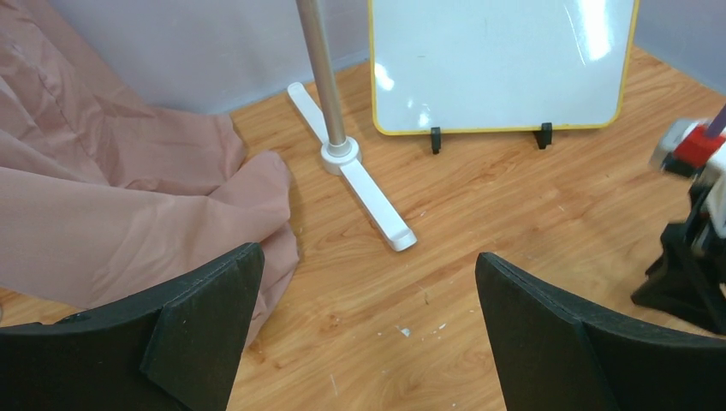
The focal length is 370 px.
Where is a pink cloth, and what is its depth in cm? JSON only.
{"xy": [132, 200], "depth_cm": 23.3}
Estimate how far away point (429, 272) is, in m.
0.448
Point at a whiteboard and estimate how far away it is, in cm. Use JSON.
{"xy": [487, 64], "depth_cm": 50.8}
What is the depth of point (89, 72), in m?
0.489
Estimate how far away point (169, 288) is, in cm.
9.6
